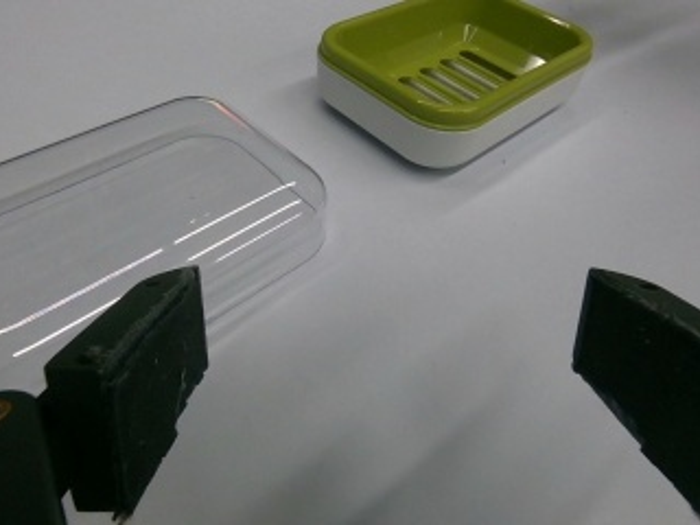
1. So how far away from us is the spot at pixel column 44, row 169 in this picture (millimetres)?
Around 211 mm.
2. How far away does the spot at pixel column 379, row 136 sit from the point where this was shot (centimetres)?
Roughly 22.9 cm from the viewpoint.
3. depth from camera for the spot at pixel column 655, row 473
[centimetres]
It's 14.8 cm away.
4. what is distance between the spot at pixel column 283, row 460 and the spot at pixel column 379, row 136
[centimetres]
15.2 cm or so.
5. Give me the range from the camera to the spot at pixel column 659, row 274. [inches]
Its depth is about 7.8 in.
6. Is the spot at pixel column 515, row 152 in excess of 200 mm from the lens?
Yep
